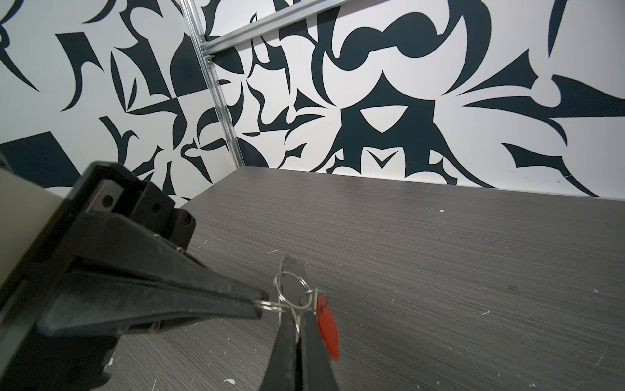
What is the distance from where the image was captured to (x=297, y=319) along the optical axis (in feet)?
0.297

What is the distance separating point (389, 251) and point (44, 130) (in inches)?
31.07

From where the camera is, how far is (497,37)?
1.279ft

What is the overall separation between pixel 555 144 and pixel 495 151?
3.37 inches

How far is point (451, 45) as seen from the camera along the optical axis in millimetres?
424

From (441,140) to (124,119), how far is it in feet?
2.741

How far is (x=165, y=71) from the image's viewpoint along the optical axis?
682 millimetres

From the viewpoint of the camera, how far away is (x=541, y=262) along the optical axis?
0.322m

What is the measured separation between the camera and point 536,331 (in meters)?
0.254

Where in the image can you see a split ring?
(266, 303)

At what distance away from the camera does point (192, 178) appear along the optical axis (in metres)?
0.797

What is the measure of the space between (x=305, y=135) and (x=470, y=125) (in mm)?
419

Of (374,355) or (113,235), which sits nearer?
(113,235)

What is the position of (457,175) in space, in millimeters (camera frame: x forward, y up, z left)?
(521, 50, -373)

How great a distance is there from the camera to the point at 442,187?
1.749 feet

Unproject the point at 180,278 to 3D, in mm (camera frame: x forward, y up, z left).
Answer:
(95, -33, 52)

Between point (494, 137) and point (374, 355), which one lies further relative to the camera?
point (494, 137)
